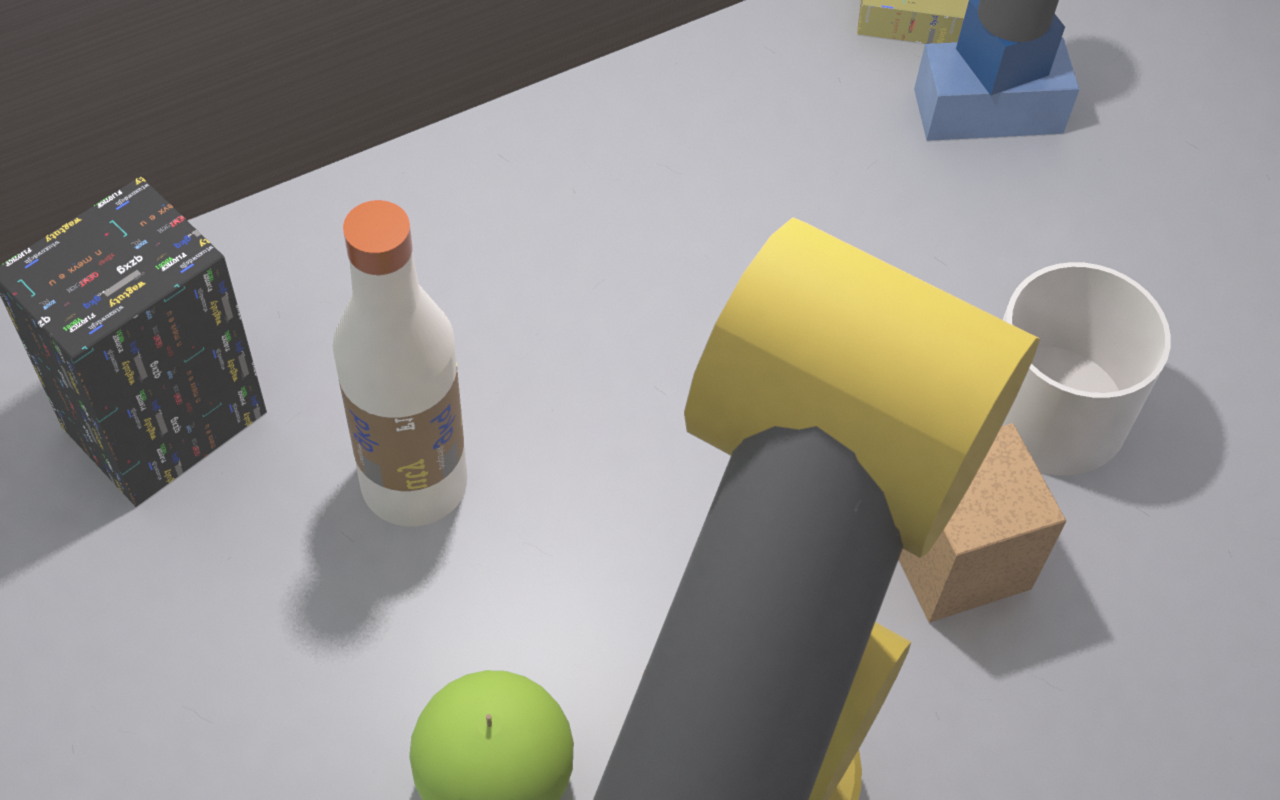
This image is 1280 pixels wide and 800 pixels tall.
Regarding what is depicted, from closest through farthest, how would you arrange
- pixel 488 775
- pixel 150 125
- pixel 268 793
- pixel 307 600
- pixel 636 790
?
pixel 636 790, pixel 488 775, pixel 268 793, pixel 307 600, pixel 150 125

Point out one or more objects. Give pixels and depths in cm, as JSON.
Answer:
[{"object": "block", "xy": [1006, 56], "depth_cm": 106.7}, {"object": "mug", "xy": [1088, 354], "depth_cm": 103.6}]

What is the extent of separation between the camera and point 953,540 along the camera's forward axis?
883 mm

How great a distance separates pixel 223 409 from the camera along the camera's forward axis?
96.7 centimetres

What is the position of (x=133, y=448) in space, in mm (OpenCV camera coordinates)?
(-269, 26, 928)

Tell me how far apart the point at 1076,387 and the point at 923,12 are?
0.29m

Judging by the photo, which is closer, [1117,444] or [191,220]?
[1117,444]

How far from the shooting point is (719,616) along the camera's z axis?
55.4 cm

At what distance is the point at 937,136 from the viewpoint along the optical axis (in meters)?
1.13

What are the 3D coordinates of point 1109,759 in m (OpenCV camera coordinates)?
(0.244, 0.187, 0.909)

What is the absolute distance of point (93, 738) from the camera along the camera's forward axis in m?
0.90

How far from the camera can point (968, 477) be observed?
60.1 cm

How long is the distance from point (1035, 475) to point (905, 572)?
0.10 meters

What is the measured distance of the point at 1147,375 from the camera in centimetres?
97.9

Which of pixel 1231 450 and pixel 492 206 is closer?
pixel 1231 450

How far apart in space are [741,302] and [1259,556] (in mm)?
527

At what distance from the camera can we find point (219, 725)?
2.957 feet

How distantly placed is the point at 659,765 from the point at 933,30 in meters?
0.74
